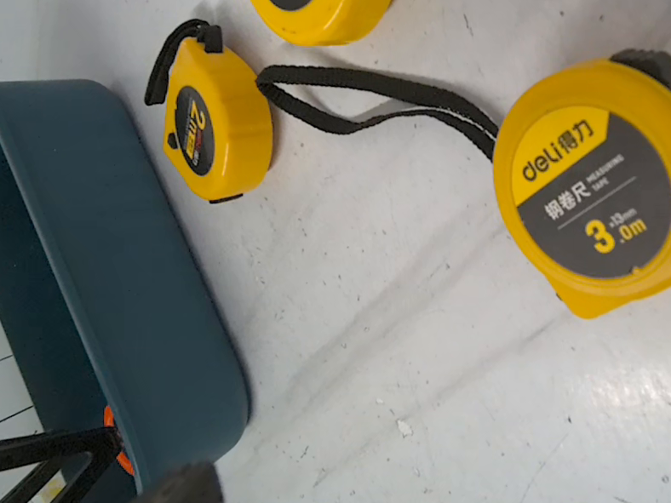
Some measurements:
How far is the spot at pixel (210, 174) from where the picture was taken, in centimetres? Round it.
That's 26 centimetres.
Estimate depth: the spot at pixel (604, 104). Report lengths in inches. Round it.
Looks like 4 inches.
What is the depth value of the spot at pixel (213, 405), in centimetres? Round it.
Roughly 33 centimetres.
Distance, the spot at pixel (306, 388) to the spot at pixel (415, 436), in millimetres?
Approximately 74 millimetres.
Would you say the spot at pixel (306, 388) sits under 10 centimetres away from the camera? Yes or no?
No
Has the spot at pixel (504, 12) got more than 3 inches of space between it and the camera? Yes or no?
Yes
